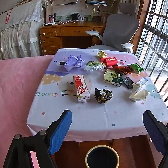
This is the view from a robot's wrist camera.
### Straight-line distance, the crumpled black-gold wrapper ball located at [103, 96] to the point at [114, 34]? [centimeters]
115.5

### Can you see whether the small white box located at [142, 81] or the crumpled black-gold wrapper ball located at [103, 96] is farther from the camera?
small white box

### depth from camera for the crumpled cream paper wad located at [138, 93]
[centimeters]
41.0

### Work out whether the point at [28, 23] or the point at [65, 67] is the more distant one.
point at [28, 23]

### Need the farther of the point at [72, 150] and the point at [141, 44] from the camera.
point at [141, 44]

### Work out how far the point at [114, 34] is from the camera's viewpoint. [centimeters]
123.7

